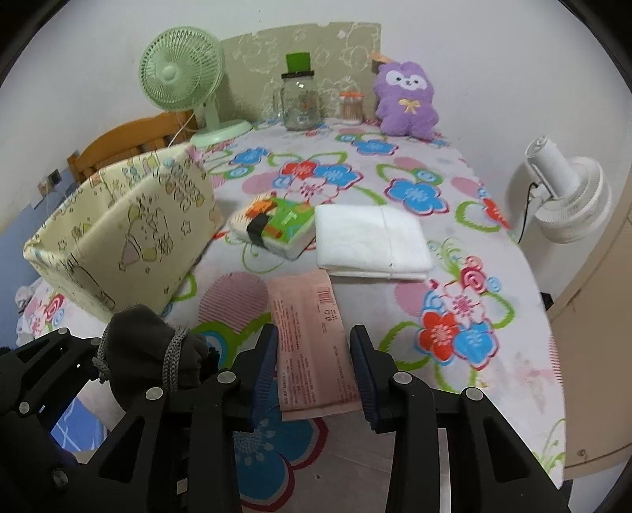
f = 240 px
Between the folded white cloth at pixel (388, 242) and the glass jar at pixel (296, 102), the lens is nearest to the folded white cloth.
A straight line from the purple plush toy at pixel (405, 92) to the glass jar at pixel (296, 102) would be 230 millimetres long.
